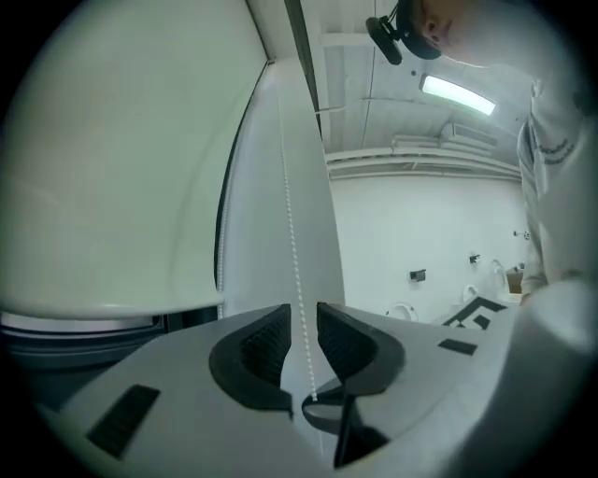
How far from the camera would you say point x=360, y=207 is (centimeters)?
174.1 cm
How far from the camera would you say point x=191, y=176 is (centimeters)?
17.3 cm
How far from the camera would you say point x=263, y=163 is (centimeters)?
28.8 cm
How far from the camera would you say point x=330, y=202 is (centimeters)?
23.4 cm
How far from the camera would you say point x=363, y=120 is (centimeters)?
130.9 cm
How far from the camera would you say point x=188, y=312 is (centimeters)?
19.3 cm
